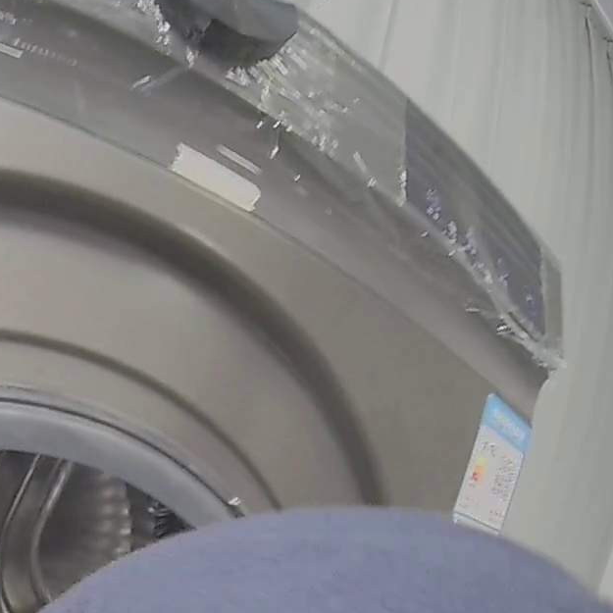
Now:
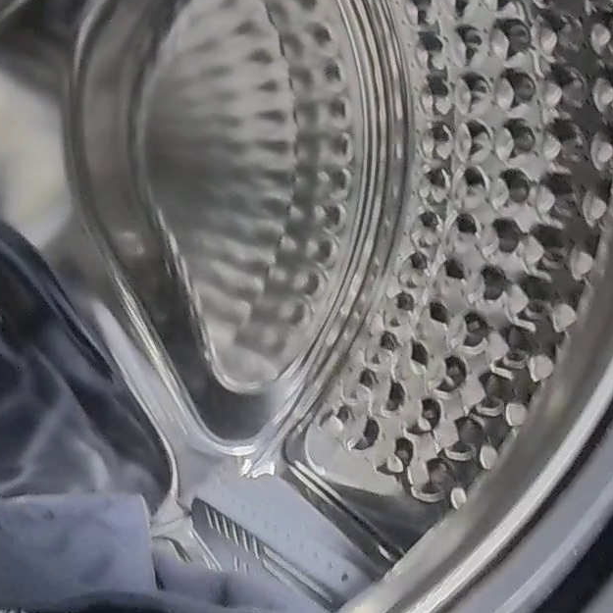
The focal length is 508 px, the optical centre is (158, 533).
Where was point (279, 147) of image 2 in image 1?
[116, 536]
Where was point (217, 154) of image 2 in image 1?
[76, 550]
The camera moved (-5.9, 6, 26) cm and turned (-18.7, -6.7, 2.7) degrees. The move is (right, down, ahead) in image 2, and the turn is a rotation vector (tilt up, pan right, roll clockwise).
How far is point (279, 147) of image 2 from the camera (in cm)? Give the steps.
Match in image 1: (116, 536)
Lens distortion: too large to triangulate
Depth by eye ≈ 25.3 cm
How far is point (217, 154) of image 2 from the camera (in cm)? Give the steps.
Match in image 1: (76, 550)
Lens distortion: too large to triangulate
Depth by eye ≈ 23.8 cm
